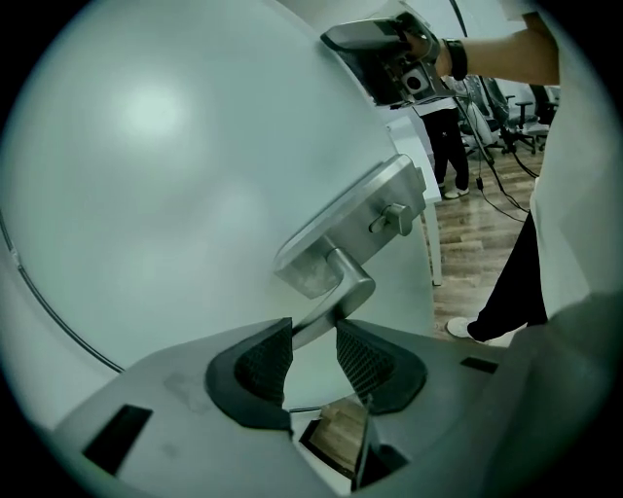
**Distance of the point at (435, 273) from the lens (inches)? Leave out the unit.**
29

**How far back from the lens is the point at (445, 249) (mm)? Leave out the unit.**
902

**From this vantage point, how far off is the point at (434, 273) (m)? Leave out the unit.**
0.74

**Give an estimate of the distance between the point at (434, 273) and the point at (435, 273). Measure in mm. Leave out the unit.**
10

